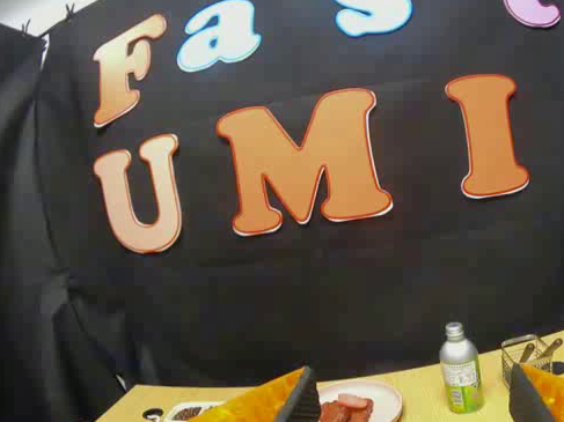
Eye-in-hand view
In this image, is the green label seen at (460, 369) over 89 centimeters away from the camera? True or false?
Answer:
false
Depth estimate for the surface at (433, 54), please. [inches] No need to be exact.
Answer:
about 28 inches
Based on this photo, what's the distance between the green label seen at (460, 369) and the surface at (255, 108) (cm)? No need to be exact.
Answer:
about 72 centimeters
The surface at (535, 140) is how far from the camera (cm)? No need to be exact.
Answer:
about 67 centimeters
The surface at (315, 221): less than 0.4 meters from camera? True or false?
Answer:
false
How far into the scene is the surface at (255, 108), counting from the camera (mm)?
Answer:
about 838 millimeters
